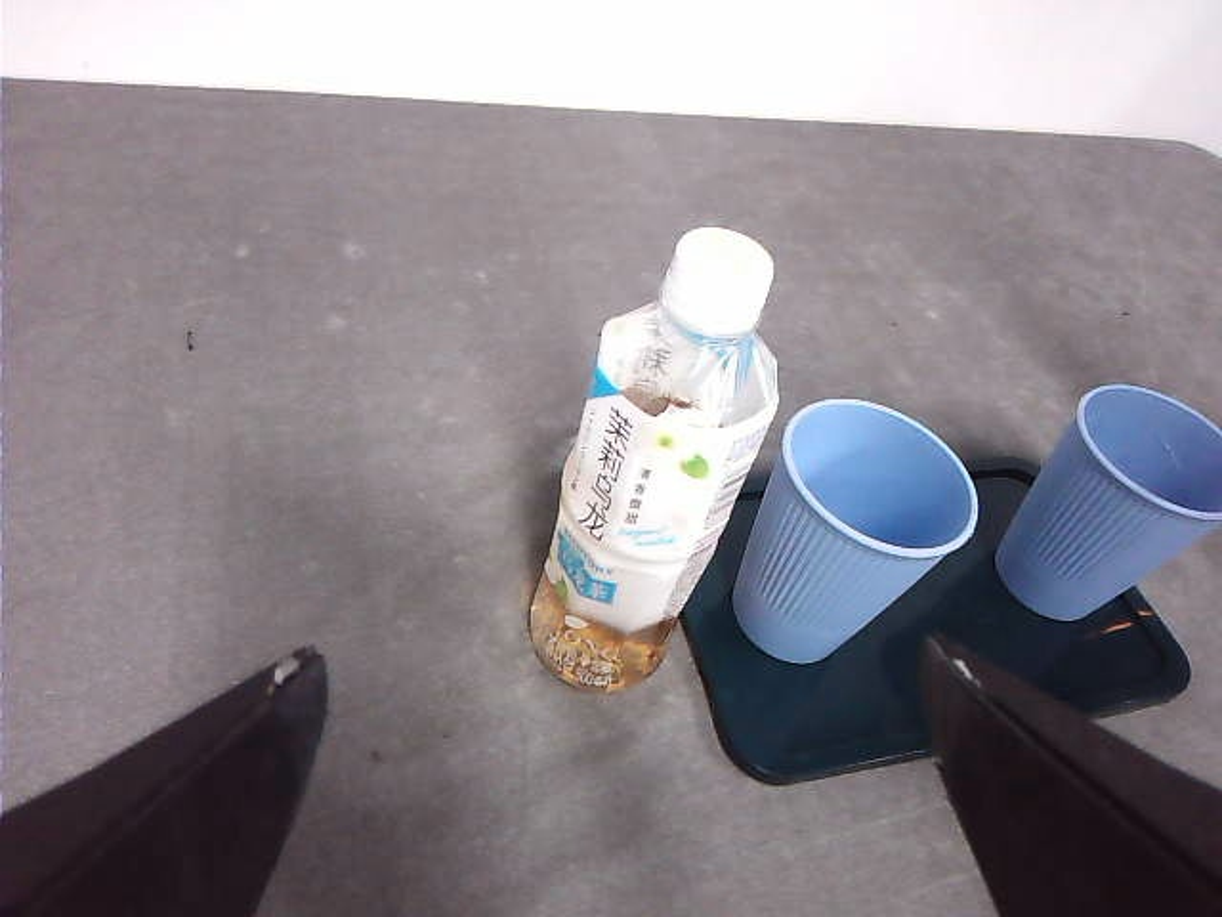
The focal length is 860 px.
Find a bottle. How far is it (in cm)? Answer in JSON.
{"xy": [680, 405], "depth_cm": 26.3}
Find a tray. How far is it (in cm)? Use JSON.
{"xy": [837, 715], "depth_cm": 39.3}
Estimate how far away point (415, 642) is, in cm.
37.6
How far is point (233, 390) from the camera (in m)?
0.443
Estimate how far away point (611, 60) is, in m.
0.684
